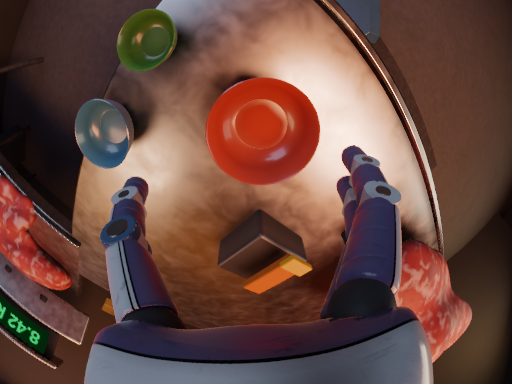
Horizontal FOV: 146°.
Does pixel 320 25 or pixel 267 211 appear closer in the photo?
pixel 320 25

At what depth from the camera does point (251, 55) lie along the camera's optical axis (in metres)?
0.236

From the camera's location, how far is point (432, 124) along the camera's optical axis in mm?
1108

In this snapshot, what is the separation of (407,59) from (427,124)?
0.557m

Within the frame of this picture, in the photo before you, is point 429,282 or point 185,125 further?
point 429,282

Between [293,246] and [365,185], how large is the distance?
1.078ft

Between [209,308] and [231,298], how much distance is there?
0.149m

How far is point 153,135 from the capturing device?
0.977 ft

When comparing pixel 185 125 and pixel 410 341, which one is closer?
pixel 410 341

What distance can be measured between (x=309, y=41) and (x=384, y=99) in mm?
161

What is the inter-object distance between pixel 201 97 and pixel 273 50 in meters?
0.126

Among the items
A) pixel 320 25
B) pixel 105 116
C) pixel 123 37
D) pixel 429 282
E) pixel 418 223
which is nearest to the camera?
pixel 123 37

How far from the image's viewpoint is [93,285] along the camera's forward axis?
4.178 feet

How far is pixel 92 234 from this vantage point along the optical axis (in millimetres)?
442

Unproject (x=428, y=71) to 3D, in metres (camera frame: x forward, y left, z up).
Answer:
(0.871, -1.244, 0.869)

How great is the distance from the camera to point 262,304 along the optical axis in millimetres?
673

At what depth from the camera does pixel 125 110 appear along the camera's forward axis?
24.4cm

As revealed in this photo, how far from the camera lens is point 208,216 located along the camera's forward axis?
404 millimetres

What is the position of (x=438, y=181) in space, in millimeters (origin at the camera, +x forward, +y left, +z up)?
(1436, -1851, 106)

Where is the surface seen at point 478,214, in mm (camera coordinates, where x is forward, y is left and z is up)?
(1857, -3774, -382)

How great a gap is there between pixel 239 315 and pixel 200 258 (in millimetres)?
442

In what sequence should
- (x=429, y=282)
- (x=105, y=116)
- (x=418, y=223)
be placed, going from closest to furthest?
(x=105, y=116)
(x=429, y=282)
(x=418, y=223)

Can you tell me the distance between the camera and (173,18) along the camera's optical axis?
19.2 cm
